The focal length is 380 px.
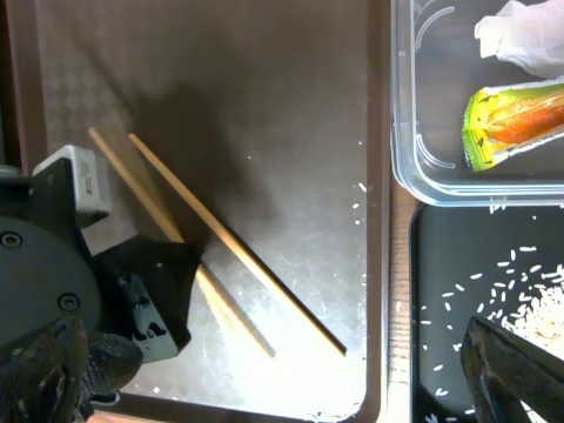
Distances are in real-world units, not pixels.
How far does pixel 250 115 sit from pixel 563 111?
0.631 feet

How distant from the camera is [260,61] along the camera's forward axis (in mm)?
275

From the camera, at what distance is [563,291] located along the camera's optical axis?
248 millimetres

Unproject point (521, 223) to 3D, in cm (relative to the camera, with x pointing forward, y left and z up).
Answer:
(24.9, -15.4, -0.8)

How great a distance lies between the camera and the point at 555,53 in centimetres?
21.6

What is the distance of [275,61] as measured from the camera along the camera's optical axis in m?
0.272

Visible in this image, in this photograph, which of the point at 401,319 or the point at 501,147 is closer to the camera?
the point at 501,147

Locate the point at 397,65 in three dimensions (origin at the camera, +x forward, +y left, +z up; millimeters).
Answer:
(252, -76, 96)

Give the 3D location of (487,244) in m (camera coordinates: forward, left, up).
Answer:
(0.256, -0.136, -0.022)

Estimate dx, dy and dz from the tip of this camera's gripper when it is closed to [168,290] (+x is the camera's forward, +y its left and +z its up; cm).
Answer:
(11.6, 6.0, -1.0)

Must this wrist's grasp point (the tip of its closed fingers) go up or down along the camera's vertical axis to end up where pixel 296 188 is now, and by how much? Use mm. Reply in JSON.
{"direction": "up", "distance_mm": 51}

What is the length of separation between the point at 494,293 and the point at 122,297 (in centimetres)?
23.4

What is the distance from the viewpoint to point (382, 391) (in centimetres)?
28.4

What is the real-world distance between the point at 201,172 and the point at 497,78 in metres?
0.211

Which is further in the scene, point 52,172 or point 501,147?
point 501,147

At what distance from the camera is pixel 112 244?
1.060 ft

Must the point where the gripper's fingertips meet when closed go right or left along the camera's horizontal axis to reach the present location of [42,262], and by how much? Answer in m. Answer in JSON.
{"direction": "left", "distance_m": 0.077}

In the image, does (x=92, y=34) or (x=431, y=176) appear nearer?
(x=431, y=176)

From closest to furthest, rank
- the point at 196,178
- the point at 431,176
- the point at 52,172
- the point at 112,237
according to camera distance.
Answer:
the point at 52,172
the point at 431,176
the point at 196,178
the point at 112,237

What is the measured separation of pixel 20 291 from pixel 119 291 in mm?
87

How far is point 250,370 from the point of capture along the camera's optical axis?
0.308 metres

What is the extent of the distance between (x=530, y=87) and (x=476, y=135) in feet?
0.120

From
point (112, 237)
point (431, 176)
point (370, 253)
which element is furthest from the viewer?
point (112, 237)

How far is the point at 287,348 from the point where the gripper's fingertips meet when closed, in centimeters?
21.6

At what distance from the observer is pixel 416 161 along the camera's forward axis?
25.3cm

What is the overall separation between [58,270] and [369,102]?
0.213m

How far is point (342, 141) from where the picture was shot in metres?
0.269
